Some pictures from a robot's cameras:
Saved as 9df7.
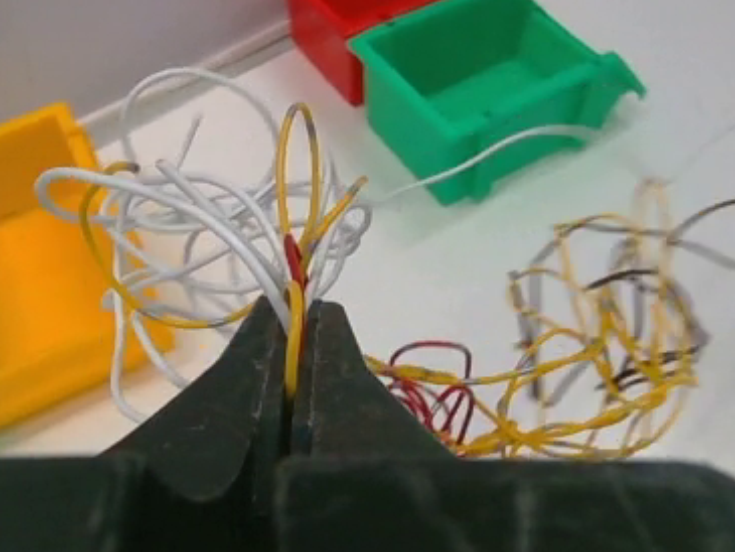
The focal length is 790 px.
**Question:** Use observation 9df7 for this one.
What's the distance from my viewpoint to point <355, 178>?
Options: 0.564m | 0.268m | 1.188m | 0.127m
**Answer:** 0.564m

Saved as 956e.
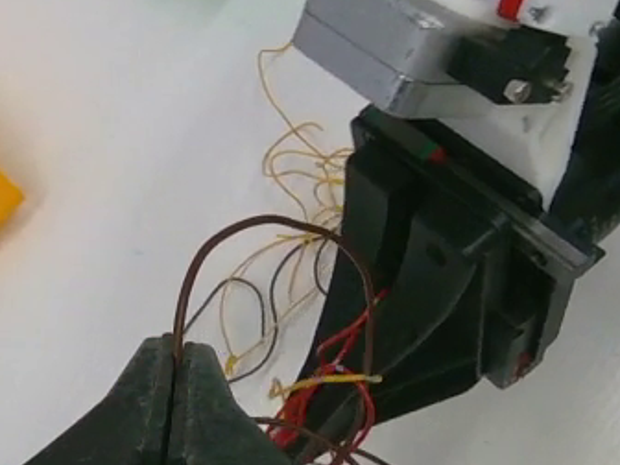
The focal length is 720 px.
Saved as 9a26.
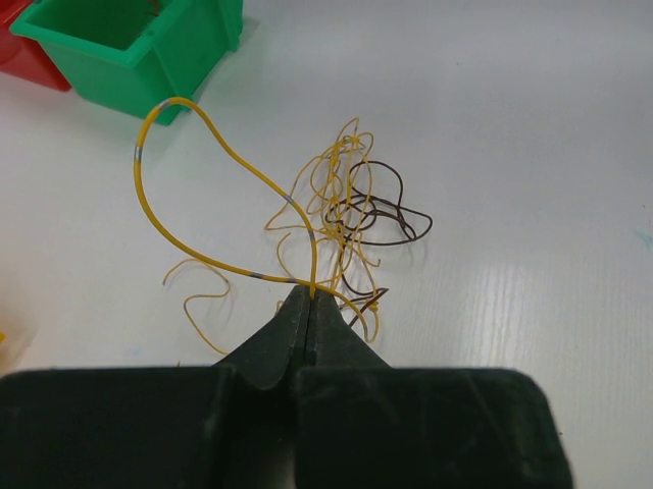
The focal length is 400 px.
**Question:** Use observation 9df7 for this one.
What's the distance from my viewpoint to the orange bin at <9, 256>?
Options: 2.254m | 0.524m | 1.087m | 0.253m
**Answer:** 0.524m

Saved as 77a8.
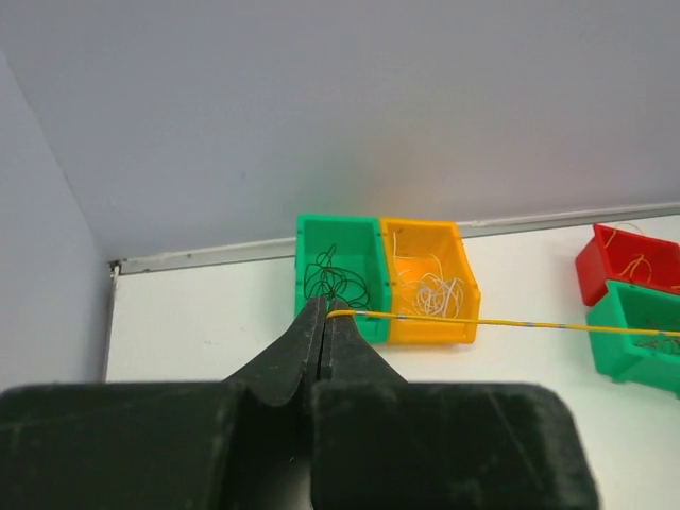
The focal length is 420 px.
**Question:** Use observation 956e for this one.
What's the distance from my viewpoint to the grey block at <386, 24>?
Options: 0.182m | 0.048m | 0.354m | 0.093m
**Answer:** 0.182m

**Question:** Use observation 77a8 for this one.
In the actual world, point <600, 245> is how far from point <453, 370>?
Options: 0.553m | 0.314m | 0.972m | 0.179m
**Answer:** 0.314m

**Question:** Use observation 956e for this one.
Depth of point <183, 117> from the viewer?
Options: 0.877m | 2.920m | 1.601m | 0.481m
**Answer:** 0.481m

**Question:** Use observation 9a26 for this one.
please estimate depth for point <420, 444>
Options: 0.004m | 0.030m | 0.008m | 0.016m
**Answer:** 0.030m

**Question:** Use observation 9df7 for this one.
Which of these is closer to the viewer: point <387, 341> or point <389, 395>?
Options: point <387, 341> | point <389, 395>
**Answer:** point <389, 395>

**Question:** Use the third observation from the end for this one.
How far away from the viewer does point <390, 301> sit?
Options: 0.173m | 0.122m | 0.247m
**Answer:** 0.247m

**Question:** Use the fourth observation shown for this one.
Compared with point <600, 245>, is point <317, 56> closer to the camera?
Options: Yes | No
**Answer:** Yes

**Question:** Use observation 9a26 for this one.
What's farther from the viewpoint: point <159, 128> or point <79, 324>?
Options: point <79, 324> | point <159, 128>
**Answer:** point <159, 128>

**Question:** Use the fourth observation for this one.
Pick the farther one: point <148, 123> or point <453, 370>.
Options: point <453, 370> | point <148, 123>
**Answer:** point <453, 370>

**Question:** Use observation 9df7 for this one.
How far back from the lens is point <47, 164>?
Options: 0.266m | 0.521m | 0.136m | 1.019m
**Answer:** 0.521m

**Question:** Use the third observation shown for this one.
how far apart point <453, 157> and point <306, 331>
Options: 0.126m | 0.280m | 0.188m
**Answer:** 0.280m

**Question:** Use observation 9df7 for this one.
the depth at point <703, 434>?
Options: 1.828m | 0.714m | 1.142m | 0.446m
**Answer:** 0.446m

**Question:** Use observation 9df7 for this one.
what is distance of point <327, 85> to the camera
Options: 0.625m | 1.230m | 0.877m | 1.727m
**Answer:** 0.625m

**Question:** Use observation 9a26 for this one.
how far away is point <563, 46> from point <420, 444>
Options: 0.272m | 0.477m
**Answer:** 0.477m

